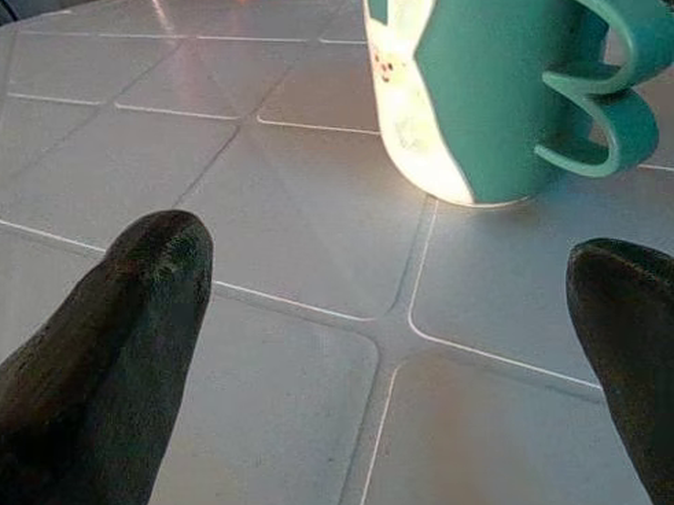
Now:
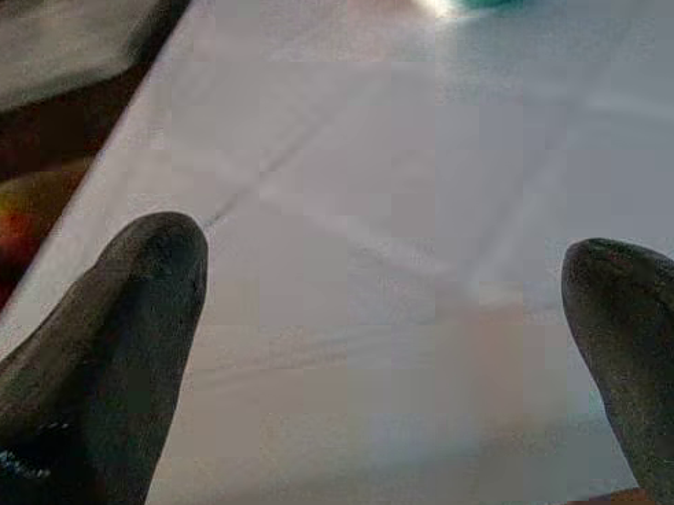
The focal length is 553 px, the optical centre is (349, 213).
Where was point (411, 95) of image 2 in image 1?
[519, 432]
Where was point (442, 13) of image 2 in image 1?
[459, 200]
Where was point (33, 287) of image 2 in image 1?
out of view
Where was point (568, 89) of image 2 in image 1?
out of view
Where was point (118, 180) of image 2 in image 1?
out of view
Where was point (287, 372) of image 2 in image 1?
out of view
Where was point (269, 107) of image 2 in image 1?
[201, 460]
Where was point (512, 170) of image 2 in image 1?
out of view
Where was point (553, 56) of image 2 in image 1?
out of view
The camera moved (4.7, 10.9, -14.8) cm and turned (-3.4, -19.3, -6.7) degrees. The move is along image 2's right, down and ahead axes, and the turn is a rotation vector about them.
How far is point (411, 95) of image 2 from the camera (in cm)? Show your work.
In image 1: (519, 432)
Lens distortion: small
Without the rotation = (519, 432) rotated by (3.4, 19.3, 6.7) degrees = (716, 462)
Shift in y = 462 - 95 = 367 px
Pixels from centre = 462 - 213 = 249 px
Depth = (focal length * move down - pixels from centre * move ahead) / shift = (553 * 10.9 - 249 * (-14.8)) / 367 = (6027.7 - (-3685.2)) / 367 = 9712.9 / 367 = 26.5 cm
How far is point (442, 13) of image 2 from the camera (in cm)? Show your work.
In image 1: (459, 200)
Lens distortion: small
Without the rotation = (459, 200) rotated by (3.4, 19.3, 6.7) degrees = (679, 190)
Shift in x = 679 - 442 = 237 px
Pixels from centre = 679 - 349 = 330 px
Depth = (focal length * move right - pixels from centre * move ahead) / shift = (553 * 4.7 - 330 * (-14.8)) / 237 = (2599.1 - (-4884)) / 237 = 7483.1 / 237 = 31.6 cm
